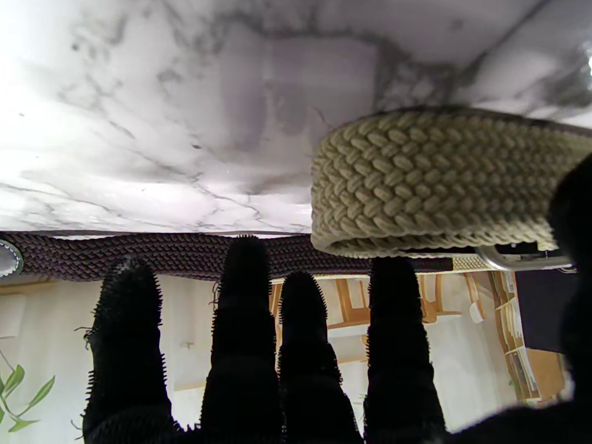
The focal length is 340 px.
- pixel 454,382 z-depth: 713 millimetres
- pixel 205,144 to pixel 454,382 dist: 807 millimetres
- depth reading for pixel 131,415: 88 millimetres
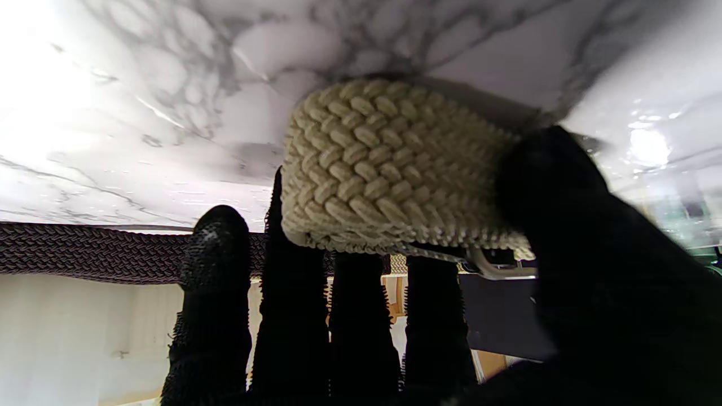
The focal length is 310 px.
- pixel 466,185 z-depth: 74 millimetres
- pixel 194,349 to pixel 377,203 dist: 77 millimetres
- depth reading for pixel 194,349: 96 millimetres
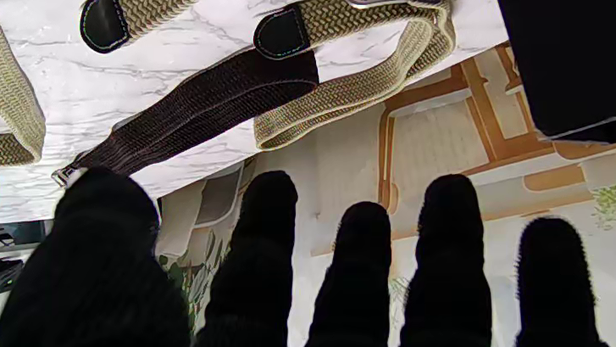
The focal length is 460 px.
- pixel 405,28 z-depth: 393 millimetres
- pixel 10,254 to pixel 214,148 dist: 1194 millimetres
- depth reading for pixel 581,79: 170 millimetres
